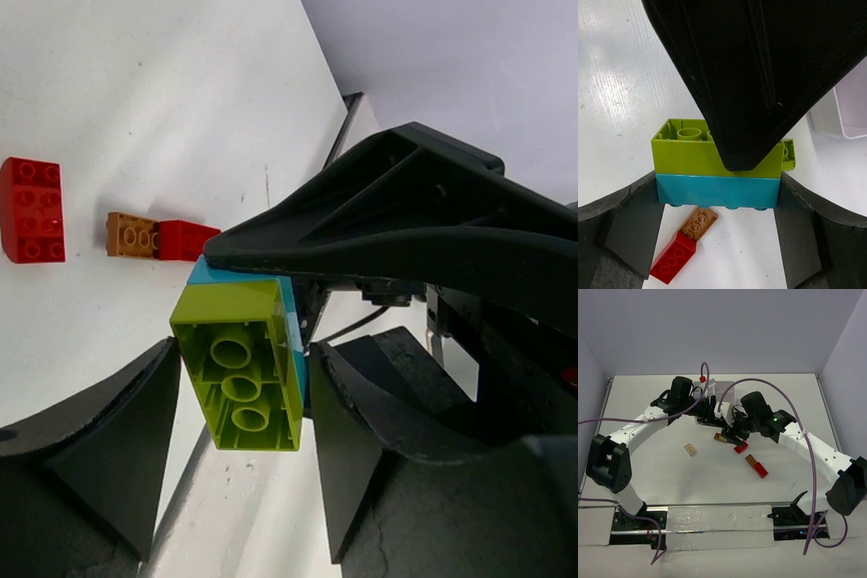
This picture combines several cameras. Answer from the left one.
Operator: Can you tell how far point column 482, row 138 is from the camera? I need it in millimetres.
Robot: In this image, the depth of point column 482, row 138 is roughly 705 millimeters.
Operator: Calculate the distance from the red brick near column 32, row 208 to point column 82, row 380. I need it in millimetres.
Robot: The straight-line distance between the red brick near column 32, row 208 and point column 82, row 380 is 125 millimeters.
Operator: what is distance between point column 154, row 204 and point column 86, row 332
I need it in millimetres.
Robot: The 3D distance between point column 154, row 204 and point column 86, row 332 comes to 120 millimeters.
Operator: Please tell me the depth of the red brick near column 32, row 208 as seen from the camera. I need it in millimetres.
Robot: The scene depth at the red brick near column 32, row 208 is 278 millimeters.
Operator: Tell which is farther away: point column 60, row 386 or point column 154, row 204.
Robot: Looking at point column 60, row 386 and point column 154, row 204, the one further back is point column 154, row 204.
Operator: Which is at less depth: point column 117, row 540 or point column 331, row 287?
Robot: In the depth comparison of point column 117, row 540 and point column 331, row 287, the closer one is point column 117, row 540.
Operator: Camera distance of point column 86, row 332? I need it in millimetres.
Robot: The picture puts point column 86, row 332 at a depth of 329 millimeters.
